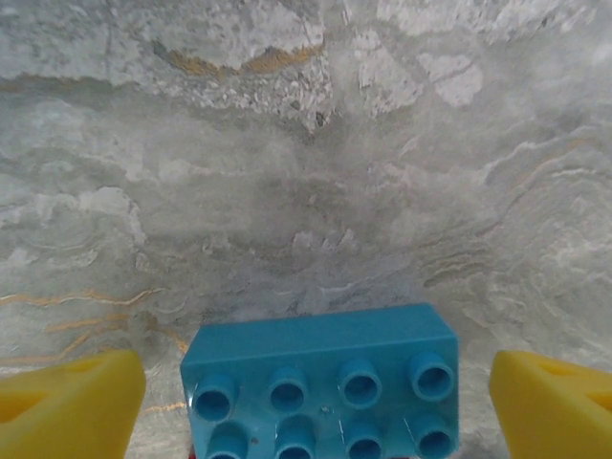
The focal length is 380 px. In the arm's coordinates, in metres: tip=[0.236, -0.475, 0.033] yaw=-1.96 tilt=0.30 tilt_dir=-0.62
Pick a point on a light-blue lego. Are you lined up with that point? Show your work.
Light-blue lego: pixel (349, 384)
Spot straight below the gripper: (315, 371)
Error right in the picture ≈ 0.007 m
Error up in the picture ≈ 0.002 m
Picture right, in the arm's axes = (cos(yaw), sin(yaw)) = (cos(-1.96), sin(-1.96)) = (-0.379, -0.925)
Picture up, in the arm's axes = (-sin(yaw), cos(yaw)) = (0.925, -0.379)
Move = error right * picture right + error up * picture up = 0.007 * (-0.379, -0.925) + 0.002 * (0.925, -0.379) = (-0.001, -0.007) m
New position = tip + move = (0.236, -0.475) + (-0.001, -0.007) = (0.235, -0.482) m
Distance to move = sqrt((-0.001)^2 + (-0.007)^2) = 0.007 m
Lined up (within 0.02 m)? 0.007 < 0.02, so yes
